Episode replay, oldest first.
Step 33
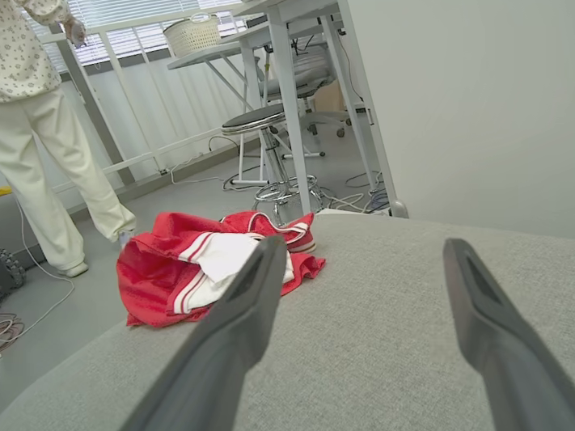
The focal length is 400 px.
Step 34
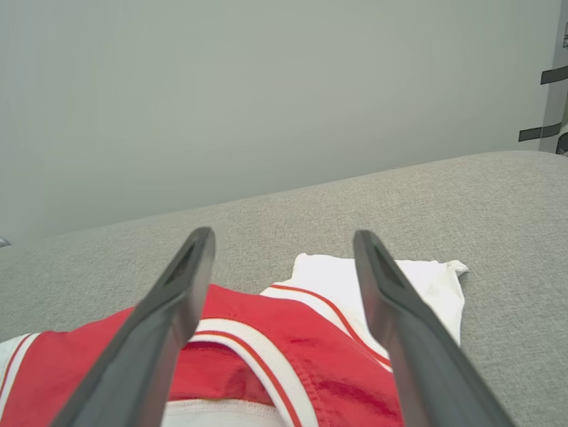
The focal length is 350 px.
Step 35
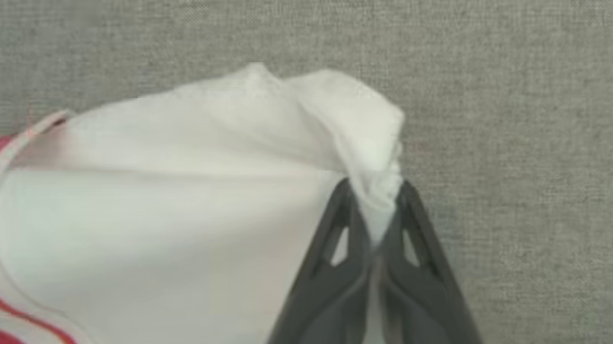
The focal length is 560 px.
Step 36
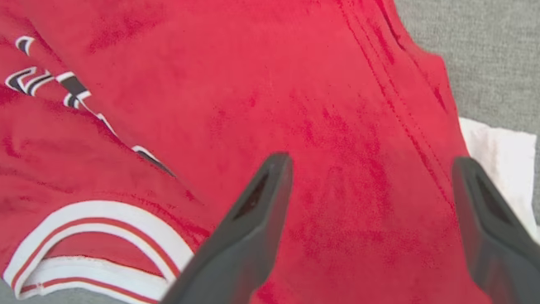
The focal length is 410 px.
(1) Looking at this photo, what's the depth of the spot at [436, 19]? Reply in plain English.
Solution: Approximately 18 cm.
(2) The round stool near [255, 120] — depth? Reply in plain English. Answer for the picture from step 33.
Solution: Around 148 cm.
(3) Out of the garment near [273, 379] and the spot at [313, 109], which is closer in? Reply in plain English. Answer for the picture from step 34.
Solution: The garment near [273, 379] is closest.
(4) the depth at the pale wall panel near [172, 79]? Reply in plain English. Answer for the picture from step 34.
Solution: About 58 cm.
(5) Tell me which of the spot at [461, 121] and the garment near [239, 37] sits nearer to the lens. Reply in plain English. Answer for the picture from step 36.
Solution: The spot at [461, 121] is closer.
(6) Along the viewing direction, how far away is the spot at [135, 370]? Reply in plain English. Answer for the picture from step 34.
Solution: I'd say 6 cm.
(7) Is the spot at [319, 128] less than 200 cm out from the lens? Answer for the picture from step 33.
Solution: no
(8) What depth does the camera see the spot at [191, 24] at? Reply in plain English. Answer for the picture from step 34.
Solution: It's 53 cm away.
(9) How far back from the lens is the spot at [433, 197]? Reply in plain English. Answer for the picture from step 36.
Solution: 17 cm.
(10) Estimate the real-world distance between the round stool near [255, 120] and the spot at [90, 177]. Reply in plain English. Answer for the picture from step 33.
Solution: Just about 88 cm.
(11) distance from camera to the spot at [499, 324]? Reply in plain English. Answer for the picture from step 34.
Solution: 23 cm.
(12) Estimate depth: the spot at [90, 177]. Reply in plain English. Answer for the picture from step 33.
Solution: The camera is 190 cm from the spot at [90, 177].
